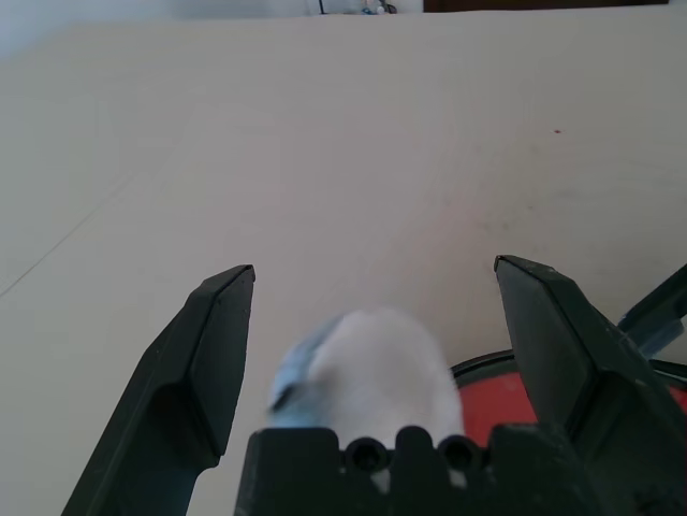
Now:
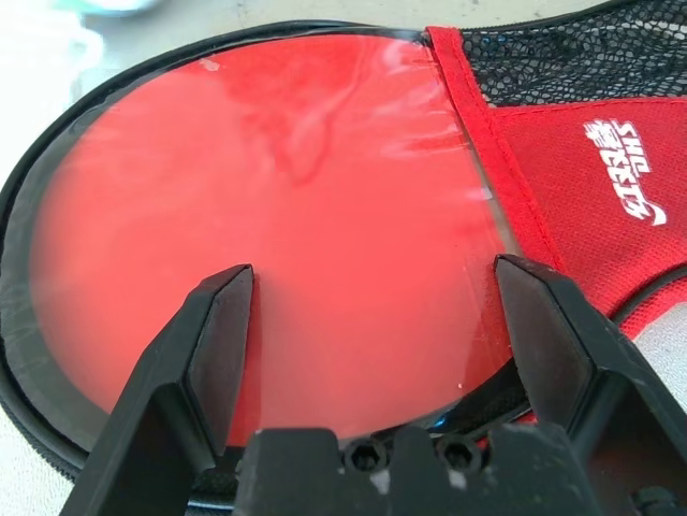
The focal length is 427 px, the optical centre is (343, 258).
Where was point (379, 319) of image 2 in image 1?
out of view
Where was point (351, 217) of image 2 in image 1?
out of view
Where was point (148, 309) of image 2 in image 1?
out of view
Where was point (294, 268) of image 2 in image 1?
out of view
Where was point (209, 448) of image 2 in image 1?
on the gripper
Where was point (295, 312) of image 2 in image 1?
out of view
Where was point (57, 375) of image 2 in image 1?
out of view
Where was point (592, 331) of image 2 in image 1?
on the gripper
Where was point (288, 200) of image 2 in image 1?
out of view
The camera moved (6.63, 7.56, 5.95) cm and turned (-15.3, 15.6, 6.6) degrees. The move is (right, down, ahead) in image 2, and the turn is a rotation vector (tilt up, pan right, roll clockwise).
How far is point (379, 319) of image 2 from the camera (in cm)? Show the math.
In image 1: out of view, so can't triangulate
Estimated depth ≈ 13.8 cm
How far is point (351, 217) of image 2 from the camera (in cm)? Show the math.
In image 1: out of view, so can't triangulate
Estimated depth ≈ 15.3 cm
